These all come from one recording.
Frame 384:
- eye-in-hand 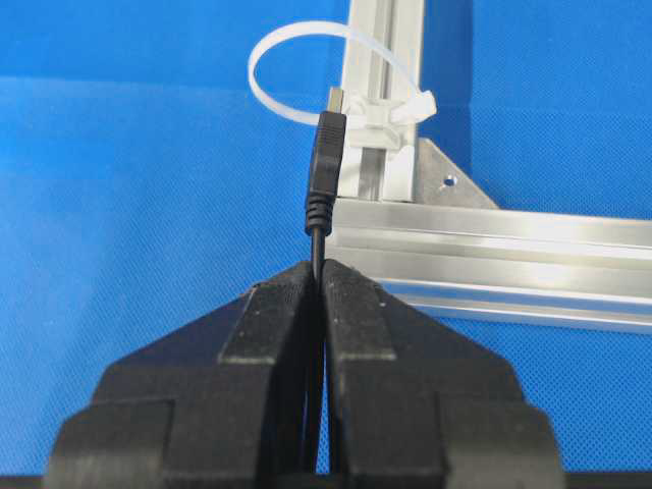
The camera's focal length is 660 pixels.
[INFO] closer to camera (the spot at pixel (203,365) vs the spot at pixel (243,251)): spot at pixel (203,365)
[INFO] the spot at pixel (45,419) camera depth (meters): 0.222
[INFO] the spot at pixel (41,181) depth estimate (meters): 0.264
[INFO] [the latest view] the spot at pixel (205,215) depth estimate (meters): 0.254
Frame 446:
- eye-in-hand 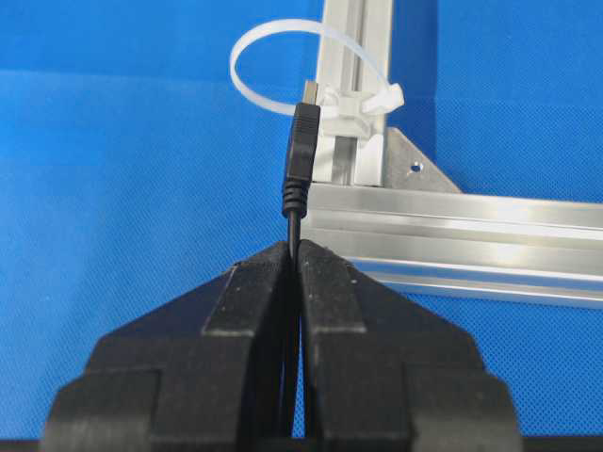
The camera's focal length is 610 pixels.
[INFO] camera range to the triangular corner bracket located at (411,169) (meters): 0.233
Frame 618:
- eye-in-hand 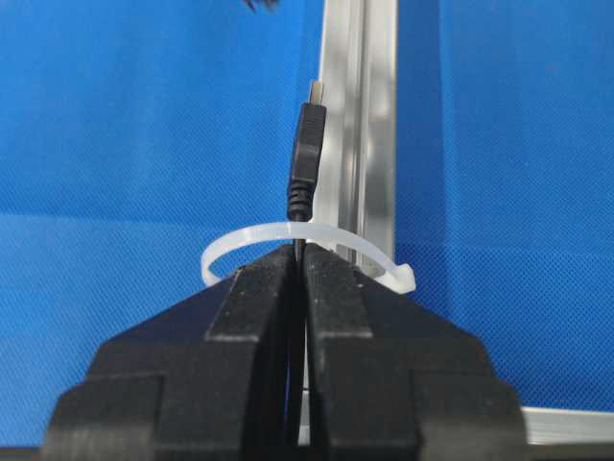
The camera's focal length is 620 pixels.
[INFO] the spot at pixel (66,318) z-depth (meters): 0.222
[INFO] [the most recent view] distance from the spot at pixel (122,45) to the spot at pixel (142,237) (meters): 0.098
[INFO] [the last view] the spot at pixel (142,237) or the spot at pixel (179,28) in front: spot at pixel (142,237)
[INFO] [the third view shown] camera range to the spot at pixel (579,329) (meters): 0.217
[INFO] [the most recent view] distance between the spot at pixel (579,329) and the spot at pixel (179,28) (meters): 0.209
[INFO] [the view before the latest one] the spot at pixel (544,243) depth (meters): 0.211
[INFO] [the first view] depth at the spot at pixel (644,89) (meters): 0.269
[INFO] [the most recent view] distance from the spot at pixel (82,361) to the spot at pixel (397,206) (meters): 0.128
